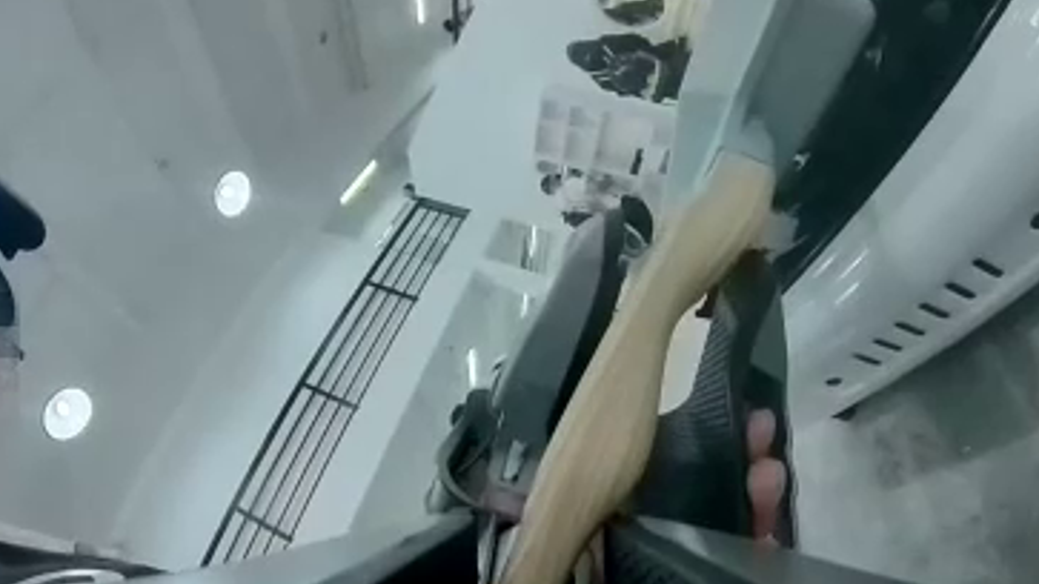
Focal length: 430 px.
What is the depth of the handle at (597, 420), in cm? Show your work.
Real span: about 2.1 cm
Opposite edges: (569, 407), (650, 444)
Span in the image = sqrt((650 - 569)^2 + (444 - 407)^2) = 89 px
Depth = focal length * real span / span in the image = 430 * 2.1 / 89 = 10.1 cm
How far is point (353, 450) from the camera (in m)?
3.90
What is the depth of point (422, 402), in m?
4.40
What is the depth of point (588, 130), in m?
4.07
